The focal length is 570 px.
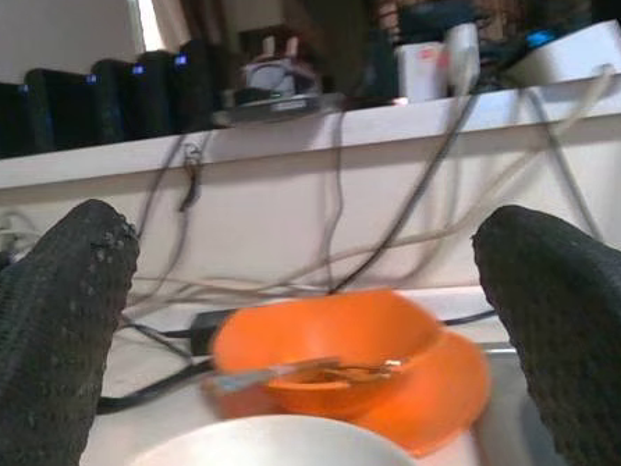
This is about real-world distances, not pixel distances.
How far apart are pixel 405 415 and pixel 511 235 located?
37.0cm

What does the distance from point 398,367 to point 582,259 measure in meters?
0.323

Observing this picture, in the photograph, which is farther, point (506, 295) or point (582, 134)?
point (582, 134)

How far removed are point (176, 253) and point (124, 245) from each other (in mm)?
593

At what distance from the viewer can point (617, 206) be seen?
0.580 metres

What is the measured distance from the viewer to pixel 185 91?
0.662m

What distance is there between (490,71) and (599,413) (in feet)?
1.755

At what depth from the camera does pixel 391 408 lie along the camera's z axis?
0.450 metres

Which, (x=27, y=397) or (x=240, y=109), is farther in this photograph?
(x=240, y=109)

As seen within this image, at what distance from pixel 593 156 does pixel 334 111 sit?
0.852 feet

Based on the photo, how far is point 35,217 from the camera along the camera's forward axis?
702mm

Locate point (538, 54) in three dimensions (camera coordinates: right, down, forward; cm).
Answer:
(21.0, -16.6, 52.8)

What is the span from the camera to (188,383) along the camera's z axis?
53.4cm

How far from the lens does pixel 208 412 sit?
47.2 cm

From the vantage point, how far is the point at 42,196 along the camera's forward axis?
0.695 meters

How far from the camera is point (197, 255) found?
66.7cm

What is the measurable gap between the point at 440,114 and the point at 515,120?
0.070 metres

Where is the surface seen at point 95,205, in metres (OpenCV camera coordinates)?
(-0.038, -0.005, 0.095)

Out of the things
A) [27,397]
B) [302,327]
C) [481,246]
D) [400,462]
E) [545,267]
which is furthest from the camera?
[302,327]

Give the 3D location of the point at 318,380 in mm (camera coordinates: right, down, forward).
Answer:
(4, 104, 407)

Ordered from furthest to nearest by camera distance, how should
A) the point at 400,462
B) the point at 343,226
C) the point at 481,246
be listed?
1. the point at 343,226
2. the point at 400,462
3. the point at 481,246

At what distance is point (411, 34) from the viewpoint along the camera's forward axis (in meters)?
0.607

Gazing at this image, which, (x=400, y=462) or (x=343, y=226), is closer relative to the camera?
(x=400, y=462)
